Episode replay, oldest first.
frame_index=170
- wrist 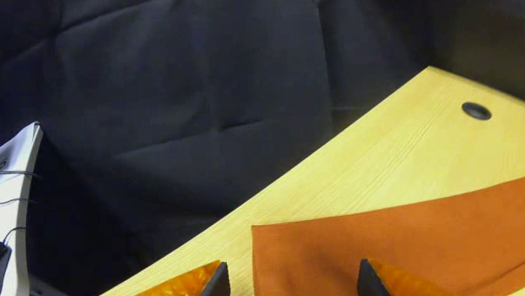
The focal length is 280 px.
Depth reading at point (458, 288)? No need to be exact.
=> approximately 0.14 meters
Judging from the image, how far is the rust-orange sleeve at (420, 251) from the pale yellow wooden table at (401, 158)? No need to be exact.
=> approximately 0.13 meters
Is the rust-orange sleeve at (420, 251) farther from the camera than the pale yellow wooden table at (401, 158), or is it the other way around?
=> the pale yellow wooden table
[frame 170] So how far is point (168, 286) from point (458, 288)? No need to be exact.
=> approximately 0.20 meters
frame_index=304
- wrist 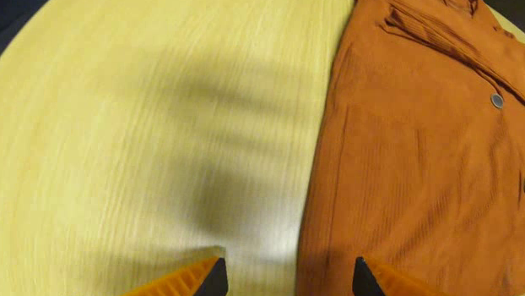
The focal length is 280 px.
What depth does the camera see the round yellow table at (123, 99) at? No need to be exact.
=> approximately 0.18 meters
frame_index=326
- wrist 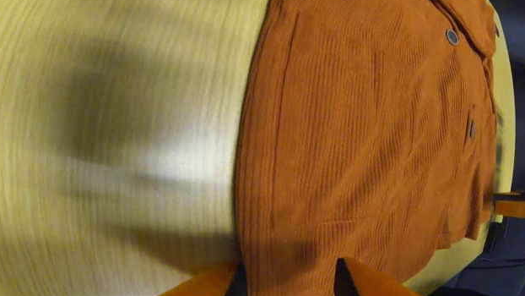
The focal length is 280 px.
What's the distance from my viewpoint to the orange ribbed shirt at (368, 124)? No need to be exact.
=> approximately 0.17 meters
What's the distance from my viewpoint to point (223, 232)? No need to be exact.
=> approximately 0.14 meters
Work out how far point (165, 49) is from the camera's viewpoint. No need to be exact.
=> approximately 0.12 meters
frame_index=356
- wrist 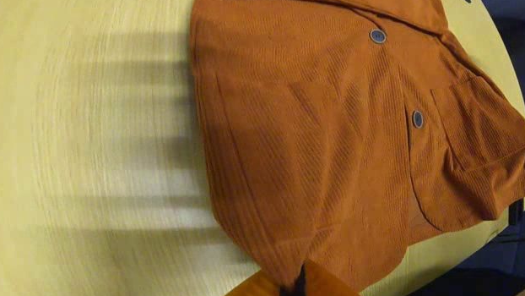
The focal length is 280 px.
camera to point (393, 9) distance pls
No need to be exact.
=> approximately 0.30 meters
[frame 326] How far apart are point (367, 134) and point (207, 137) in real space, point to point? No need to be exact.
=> approximately 0.10 meters
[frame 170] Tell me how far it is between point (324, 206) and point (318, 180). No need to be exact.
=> approximately 0.04 meters
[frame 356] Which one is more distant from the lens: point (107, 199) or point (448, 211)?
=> point (448, 211)
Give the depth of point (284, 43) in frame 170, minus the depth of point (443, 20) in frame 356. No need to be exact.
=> 0.17 meters
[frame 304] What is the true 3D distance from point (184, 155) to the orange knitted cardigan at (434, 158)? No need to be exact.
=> approximately 0.19 meters
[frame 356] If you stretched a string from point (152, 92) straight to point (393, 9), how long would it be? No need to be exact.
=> approximately 0.33 meters
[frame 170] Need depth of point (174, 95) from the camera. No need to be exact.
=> approximately 0.55 meters
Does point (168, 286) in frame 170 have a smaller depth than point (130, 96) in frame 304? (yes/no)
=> yes
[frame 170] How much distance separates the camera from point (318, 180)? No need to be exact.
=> approximately 0.27 meters
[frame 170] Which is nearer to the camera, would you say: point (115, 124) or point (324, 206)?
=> point (324, 206)
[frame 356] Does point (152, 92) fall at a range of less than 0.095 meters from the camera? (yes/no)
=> no
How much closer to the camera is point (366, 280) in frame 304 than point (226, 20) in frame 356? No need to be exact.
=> 0.11 meters
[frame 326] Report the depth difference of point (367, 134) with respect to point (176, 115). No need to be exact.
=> approximately 0.04 meters
